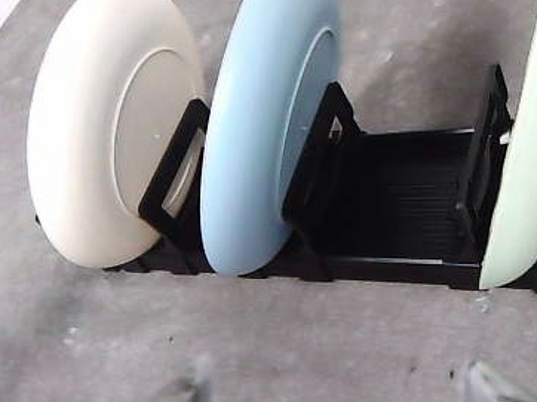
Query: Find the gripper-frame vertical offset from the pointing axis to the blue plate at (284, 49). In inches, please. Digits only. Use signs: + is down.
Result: -1.8
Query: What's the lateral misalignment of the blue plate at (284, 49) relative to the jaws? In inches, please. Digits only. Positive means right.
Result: -1.0
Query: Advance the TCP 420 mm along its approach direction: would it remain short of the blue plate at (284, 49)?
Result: No
